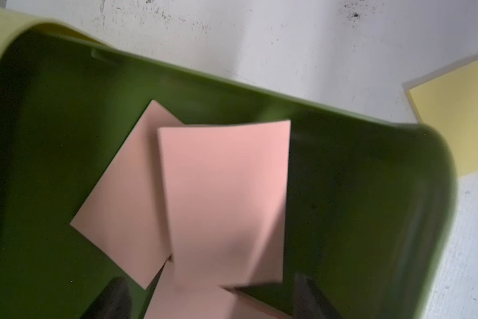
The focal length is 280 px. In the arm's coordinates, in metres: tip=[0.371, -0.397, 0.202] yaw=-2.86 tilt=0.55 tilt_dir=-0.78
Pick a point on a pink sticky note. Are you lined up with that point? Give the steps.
Pink sticky note: at (210, 230)
Spot straight below the gripper: (241, 249)
Gap right in the picture ≈ -0.014 m
Gap up in the picture ≈ 0.008 m
Picture right, in the arm's axes = (cos(yaw), sin(yaw)) = (cos(-2.86), sin(-2.86)) = (-0.961, -0.278)
Picture up, in the arm's axes = (-sin(yaw), cos(yaw)) = (0.278, -0.961)
Move = gap right × picture right + gap up × picture up = -0.014 × (-0.961, -0.278) + 0.008 × (0.278, -0.961) = (0.016, -0.004) m
New position = tip + move = (0.371, -0.397) + (0.016, -0.004) = (0.387, -0.401) m
Distance to move = √(0.016² + (-0.004)²) = 0.016 m
Lined up (within 0.02 m)? 0.016 < 0.02, so yes
